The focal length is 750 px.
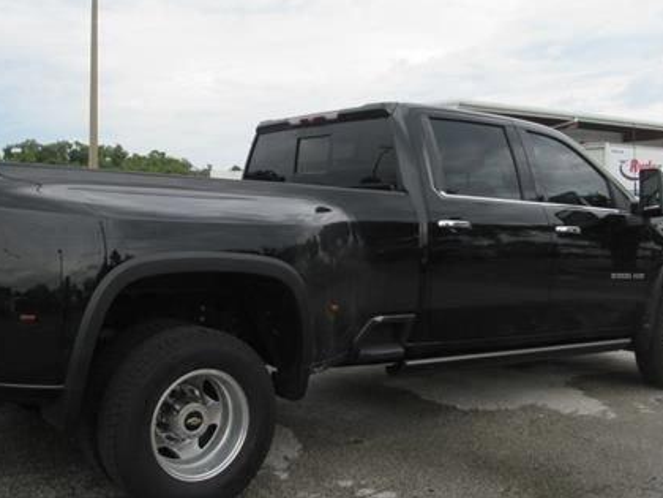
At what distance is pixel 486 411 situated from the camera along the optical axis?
16.3 feet

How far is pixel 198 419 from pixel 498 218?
83.8 inches

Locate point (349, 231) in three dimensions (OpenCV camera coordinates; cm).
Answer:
(9, -9, 372)

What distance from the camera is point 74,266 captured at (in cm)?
279

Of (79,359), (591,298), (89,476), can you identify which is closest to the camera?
(79,359)

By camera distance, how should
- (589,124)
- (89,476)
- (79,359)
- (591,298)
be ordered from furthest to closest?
(589,124) → (591,298) → (89,476) → (79,359)

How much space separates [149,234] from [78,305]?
40 cm

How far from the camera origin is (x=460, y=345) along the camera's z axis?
434 centimetres

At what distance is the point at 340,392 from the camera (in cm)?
533

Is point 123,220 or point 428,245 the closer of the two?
point 123,220

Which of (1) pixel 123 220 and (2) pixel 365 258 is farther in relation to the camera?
(2) pixel 365 258

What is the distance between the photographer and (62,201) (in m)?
2.78

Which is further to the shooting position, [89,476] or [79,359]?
[89,476]

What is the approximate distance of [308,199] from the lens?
3597 millimetres

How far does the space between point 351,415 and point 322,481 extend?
1109 mm

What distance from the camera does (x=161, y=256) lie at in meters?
2.97

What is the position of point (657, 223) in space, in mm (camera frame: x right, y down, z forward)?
(2260, -180, 5436)

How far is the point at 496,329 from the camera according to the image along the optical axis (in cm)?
449

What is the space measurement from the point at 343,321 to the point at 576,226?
1927mm

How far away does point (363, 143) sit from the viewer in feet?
14.2

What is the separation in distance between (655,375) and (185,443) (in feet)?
12.2

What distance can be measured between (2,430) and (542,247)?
337 centimetres

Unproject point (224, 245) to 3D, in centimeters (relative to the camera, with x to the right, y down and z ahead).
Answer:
(-46, -1, 319)
